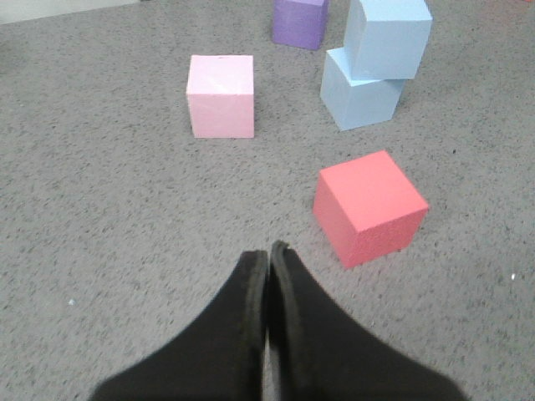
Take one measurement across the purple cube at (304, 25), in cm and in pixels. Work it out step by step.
Real size ≈ 6.5 cm
Endpoints: (272, 25), (325, 25)
Apparent size = 325 - 272 = 53 px
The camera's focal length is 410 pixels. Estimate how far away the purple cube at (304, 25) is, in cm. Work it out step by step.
Depth = focal length * real size / apparent size = 410 * 6.5 / 53 = 50.3 cm
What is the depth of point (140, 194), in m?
0.380
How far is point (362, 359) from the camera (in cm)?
6.7
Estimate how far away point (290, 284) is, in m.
0.098
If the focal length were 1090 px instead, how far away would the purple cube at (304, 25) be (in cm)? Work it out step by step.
Depth = focal length * real size / apparent size = 1090 * 6.5 / 53 = 133.7 cm
